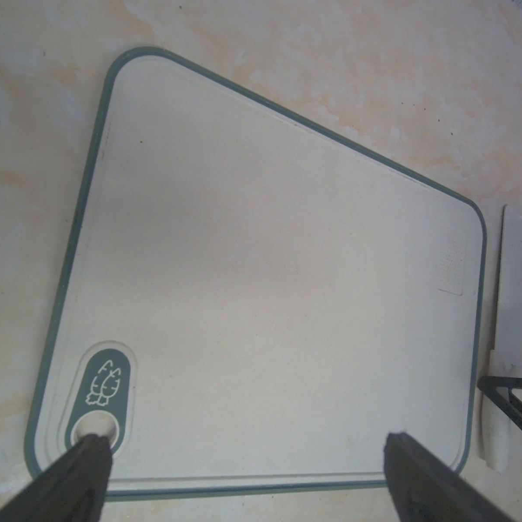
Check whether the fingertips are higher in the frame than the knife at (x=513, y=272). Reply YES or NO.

NO.

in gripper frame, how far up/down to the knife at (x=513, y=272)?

Down: 81mm.

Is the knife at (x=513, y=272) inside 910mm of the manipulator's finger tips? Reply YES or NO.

YES.

